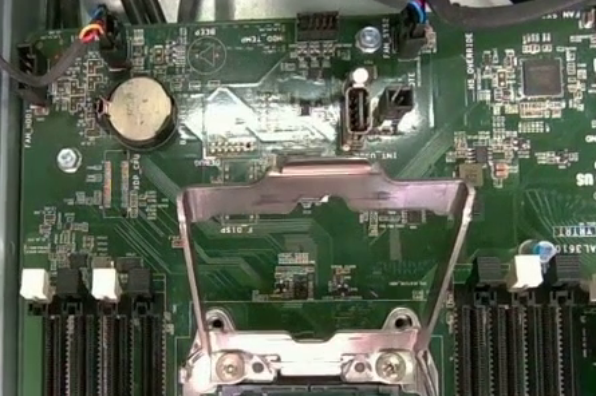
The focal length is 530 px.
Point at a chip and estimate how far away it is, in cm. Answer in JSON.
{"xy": [540, 74], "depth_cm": 16.0}
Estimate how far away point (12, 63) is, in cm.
16.5
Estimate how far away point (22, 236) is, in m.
0.168
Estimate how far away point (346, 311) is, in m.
0.159
